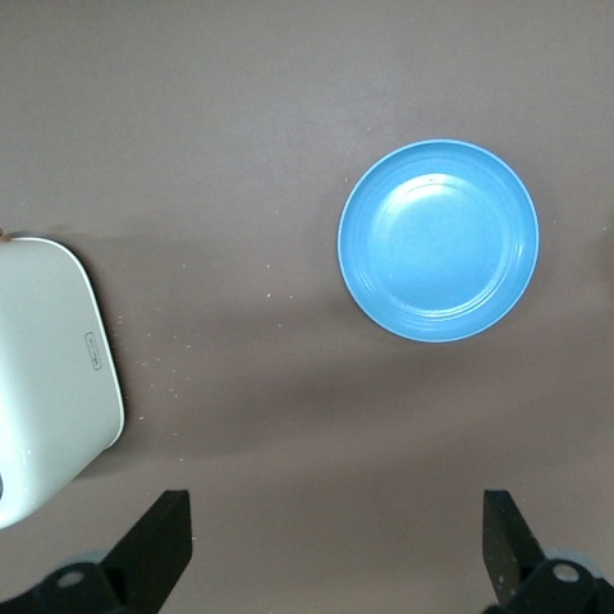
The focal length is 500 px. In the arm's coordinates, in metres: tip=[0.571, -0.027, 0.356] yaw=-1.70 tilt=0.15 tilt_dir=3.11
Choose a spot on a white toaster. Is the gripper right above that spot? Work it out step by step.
White toaster: at (40, 409)
Going straight down, the gripper lands at: (354, 292)
Offset right in the picture ≈ -0.252 m
Offset up in the picture ≈ -0.065 m
Picture right, in the arm's axes = (cos(yaw), sin(yaw)) = (cos(-1.70), sin(-1.70)) = (-0.129, -0.992)
Picture up, in the arm's axes = (-sin(yaw), cos(yaw)) = (0.992, -0.129)
Move = offset right × picture right + offset up × picture up = -0.252 × (-0.129, -0.992) + (-0.065) × (0.992, -0.129) = (-0.032, 0.258) m
New position = tip + move = (0.571, -0.027) + (-0.032, 0.258) = (0.539, 0.231) m
Distance to move = √((-0.032)² + 0.258²) = 0.260 m
Lined up (within 0.02 m)? 0.260 ≥ 0.02, so no
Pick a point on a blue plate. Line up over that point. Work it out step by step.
Blue plate: at (438, 236)
Going straight down, the gripper lands at: (354, 292)
Offset right in the picture ≈ 0.086 m
Offset up in the picture ≈ 0.054 m
Picture right, in the arm's axes = (cos(yaw), sin(yaw)) = (cos(-1.70), sin(-1.70)) = (-0.129, -0.992)
Picture up, in the arm's axes = (-sin(yaw), cos(yaw)) = (0.992, -0.129)
Move = offset right × picture right + offset up × picture up = 0.086 × (-0.129, -0.992) + 0.054 × (0.992, -0.129) = (0.042, -0.092) m
New position = tip + move = (0.571, -0.027) + (0.042, -0.092) = (0.613, -0.119) m
Distance to move = √(0.042² + (-0.092)²) = 0.101 m
Lined up to begin with (within 0.02 m)? 0.101 ≥ 0.02, so no
